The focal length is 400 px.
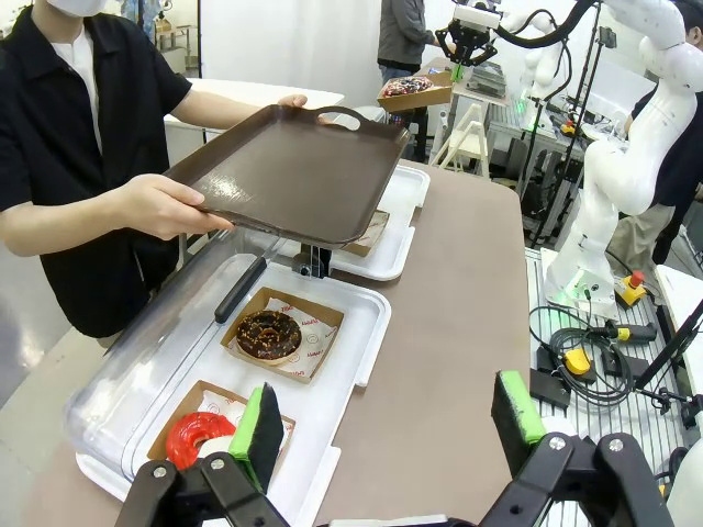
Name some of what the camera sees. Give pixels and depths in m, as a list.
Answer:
- red donut (199, 434): 0.418 m

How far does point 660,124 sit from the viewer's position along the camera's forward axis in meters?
0.602

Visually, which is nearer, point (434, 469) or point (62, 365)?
point (434, 469)

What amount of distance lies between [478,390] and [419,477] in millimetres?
169

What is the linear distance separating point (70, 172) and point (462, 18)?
2.177 feet

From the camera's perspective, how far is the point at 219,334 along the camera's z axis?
1.869 ft

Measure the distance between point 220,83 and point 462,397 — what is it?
1871 millimetres

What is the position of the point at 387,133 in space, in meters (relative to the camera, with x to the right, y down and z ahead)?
(0.068, -0.252, 0.709)

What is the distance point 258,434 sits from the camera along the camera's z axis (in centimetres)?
12.7

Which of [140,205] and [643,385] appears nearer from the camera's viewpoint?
[140,205]

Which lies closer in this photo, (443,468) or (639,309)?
(443,468)

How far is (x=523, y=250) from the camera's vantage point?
32.99 inches

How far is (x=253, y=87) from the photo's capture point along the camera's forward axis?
1650 mm

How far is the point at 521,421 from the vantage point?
0.113m

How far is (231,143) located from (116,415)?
46.9cm

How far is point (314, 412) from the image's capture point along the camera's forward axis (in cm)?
49.4

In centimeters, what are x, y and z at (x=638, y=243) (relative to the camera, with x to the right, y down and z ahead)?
(114.9, -10.3, 129.5)

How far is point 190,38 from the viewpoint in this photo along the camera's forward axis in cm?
329.6
